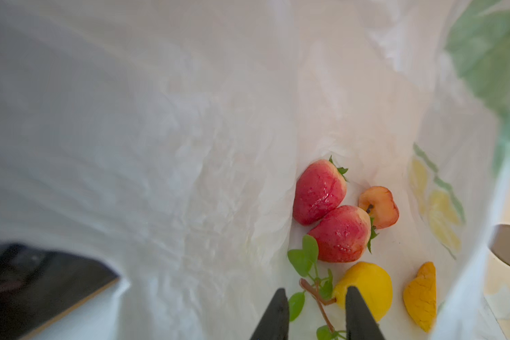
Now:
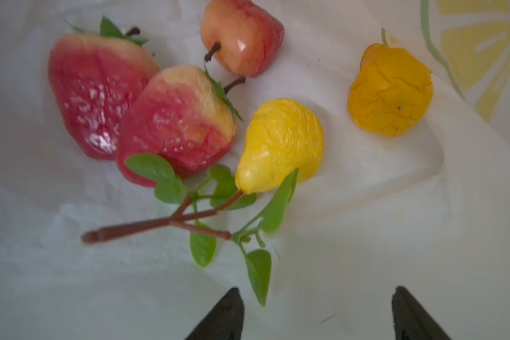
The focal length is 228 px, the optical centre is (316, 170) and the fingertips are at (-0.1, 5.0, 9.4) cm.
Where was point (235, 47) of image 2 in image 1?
[381, 217]
